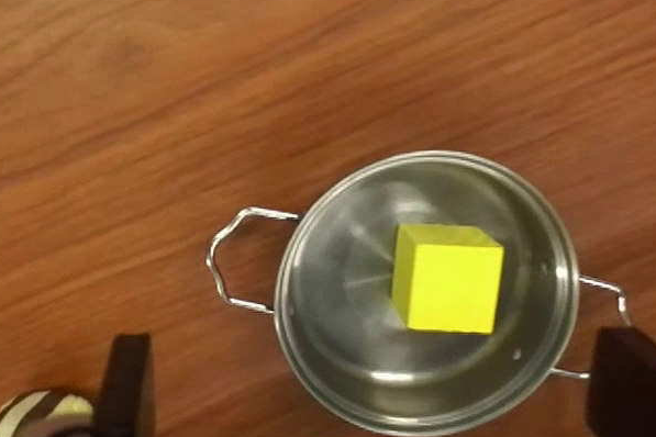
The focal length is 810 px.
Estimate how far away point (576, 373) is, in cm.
30.2
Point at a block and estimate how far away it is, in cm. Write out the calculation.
Pixel: (454, 288)
Edges: (392, 274), (500, 283)
Span in the image = √((500 − 392)² + (283 − 274)²) = 108 px
True span ≈ 3.7 cm
Distance from the camera = focal length × true span ÷ span in the image = 810 × 3.7 ÷ 108 = 27.8 cm
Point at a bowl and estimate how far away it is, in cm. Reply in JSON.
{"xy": [335, 317], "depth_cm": 30.7}
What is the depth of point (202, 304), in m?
0.312
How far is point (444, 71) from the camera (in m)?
0.283
